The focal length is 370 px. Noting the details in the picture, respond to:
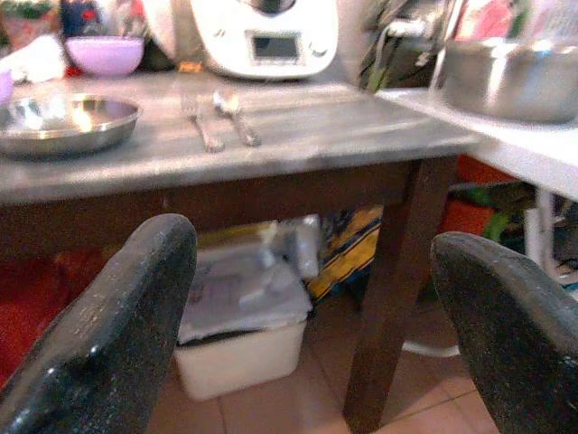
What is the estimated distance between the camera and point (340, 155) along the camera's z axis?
40.8 centimetres

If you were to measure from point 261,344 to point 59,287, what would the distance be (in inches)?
17.61

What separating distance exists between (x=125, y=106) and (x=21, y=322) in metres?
0.37

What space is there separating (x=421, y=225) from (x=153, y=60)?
0.66 metres

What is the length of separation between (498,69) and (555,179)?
0.20m

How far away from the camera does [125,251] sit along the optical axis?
0.07 m

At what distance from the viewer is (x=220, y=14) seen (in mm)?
716

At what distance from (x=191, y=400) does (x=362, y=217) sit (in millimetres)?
620

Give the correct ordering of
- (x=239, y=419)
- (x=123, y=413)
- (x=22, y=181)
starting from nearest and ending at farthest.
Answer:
1. (x=123, y=413)
2. (x=22, y=181)
3. (x=239, y=419)

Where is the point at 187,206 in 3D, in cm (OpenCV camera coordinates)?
(-11.5, -1.2, 40.1)

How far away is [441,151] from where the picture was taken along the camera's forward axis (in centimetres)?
45.9

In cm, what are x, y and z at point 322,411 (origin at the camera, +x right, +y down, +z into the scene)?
(7.5, 47.8, 89.9)

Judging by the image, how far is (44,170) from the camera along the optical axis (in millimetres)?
339

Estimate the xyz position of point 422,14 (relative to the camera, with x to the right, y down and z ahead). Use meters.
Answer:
(0.300, -0.470, 0.843)

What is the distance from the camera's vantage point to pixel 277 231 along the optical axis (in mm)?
1023

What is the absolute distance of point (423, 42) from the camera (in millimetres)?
836

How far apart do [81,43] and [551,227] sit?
96.7 centimetres

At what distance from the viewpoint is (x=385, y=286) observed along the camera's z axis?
613 millimetres

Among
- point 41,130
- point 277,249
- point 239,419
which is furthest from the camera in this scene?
point 277,249

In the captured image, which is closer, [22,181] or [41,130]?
[22,181]

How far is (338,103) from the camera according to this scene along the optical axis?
61.6 centimetres

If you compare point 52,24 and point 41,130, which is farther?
point 52,24

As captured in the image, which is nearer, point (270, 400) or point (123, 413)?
point (123, 413)
